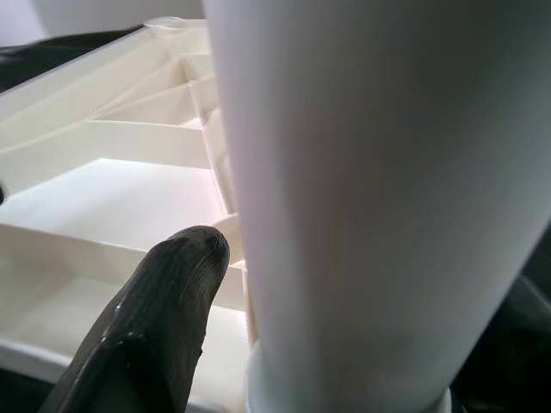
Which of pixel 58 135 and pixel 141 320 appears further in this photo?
pixel 58 135

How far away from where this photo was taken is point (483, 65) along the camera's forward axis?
0.200 feet

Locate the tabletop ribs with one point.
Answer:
(113, 172)

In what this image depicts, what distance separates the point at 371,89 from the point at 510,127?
0.092 ft

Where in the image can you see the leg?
(344, 198)

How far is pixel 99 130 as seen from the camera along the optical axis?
0.802 ft

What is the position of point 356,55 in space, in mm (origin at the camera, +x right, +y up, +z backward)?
(14, 26, -61)

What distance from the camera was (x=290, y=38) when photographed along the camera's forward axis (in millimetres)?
72

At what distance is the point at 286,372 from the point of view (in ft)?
0.23

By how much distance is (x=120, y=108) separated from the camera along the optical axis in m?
0.28

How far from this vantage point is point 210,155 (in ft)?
0.75

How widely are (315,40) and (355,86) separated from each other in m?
0.01

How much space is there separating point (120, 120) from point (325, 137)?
0.791 feet

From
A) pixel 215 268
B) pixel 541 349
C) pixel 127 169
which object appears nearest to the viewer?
pixel 541 349

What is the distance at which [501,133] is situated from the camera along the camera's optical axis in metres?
0.06

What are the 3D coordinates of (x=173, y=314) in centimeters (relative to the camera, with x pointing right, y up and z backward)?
(-1.9, -2.0, -6.2)

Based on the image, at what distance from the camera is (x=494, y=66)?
6.1 cm
